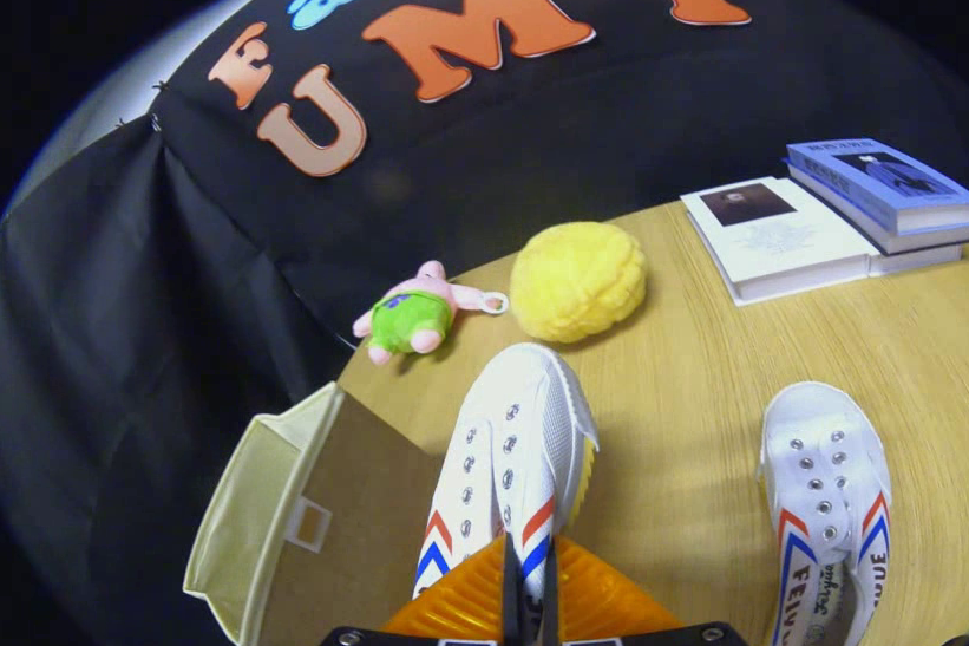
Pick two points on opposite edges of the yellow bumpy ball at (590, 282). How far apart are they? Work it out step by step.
Real span ≈ 14.5 cm
Endpoints: (510, 282), (645, 282)
Span in pixels = 645 - 510 = 135 px
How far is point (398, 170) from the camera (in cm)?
68.0
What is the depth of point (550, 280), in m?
0.379
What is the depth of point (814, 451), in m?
0.188
